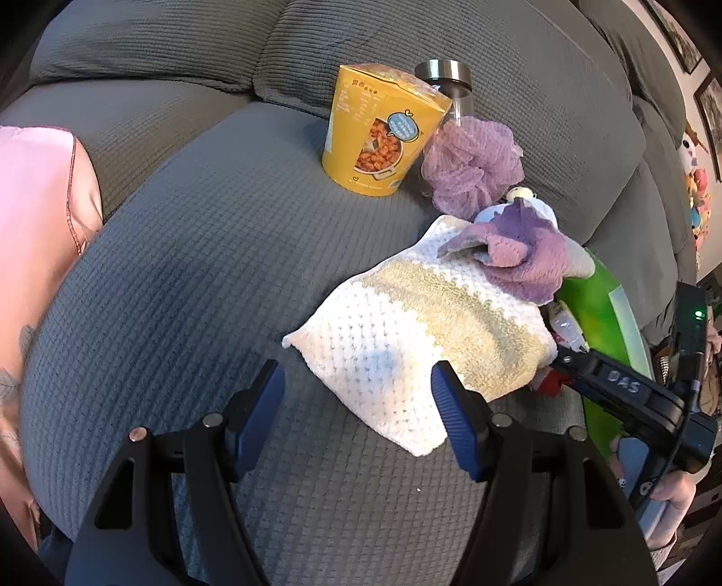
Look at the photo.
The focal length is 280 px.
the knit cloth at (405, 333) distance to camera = 159 mm.
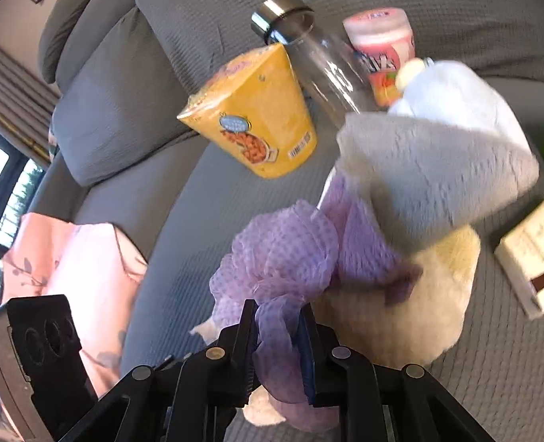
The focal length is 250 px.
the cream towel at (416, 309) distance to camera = 93 mm.
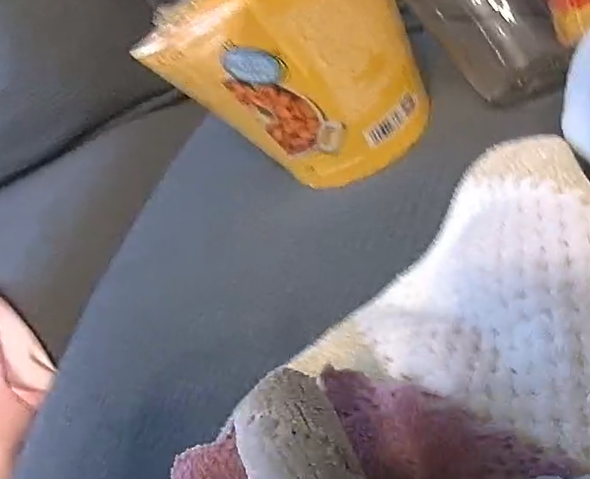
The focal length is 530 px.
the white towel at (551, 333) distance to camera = 112 mm.
